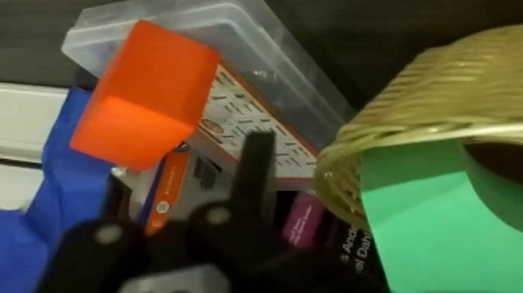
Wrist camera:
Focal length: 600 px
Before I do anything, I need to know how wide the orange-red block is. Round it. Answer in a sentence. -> That'd be about 4 cm.
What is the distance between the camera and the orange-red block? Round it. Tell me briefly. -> Depth: 22 cm.
